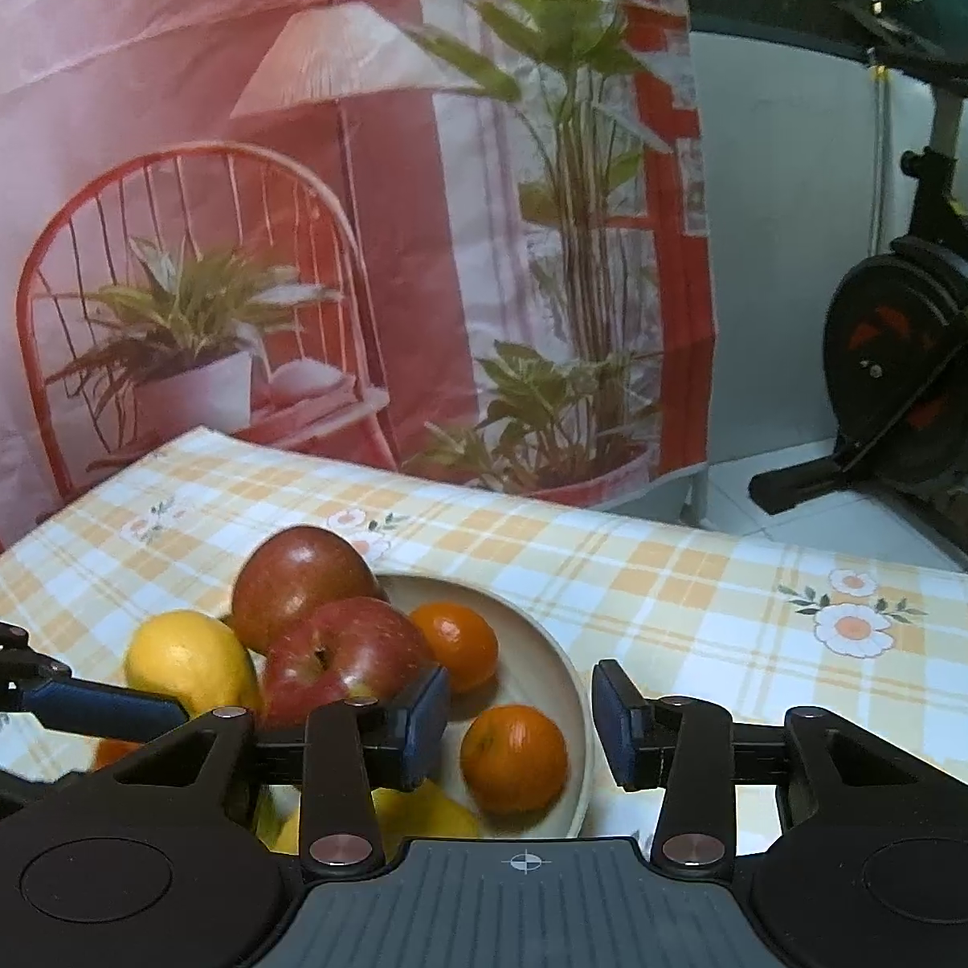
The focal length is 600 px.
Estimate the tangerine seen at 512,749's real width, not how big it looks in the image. 3.3 centimeters
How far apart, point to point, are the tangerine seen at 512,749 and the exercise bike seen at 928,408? 109.0 centimeters
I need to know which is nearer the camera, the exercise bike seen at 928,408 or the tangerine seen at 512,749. the tangerine
